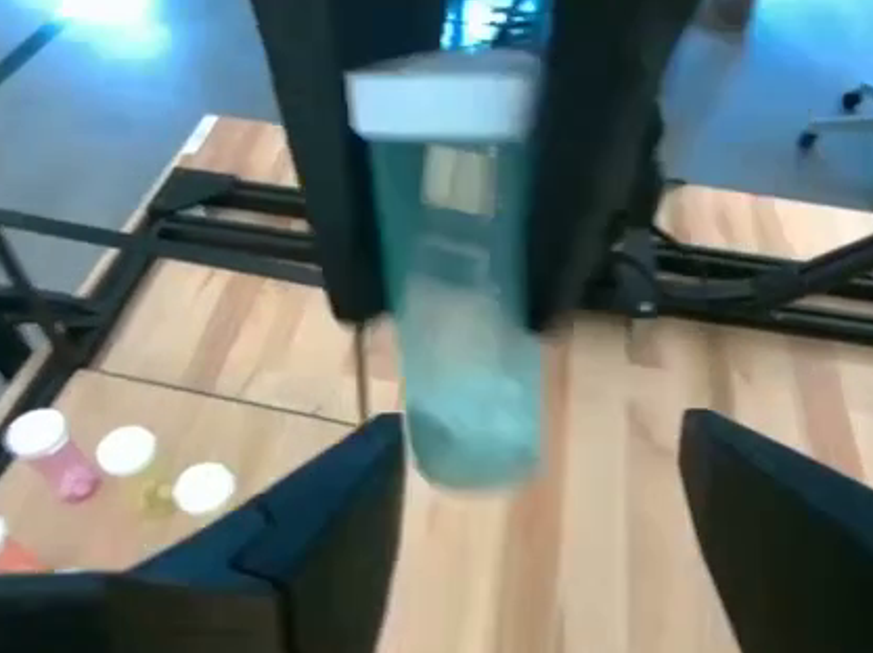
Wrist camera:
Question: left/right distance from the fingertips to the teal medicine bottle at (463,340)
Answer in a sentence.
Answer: I need to move sideways to line up with the teal medicine bottle at (463,340), and the move is 0.012 metres to the left.

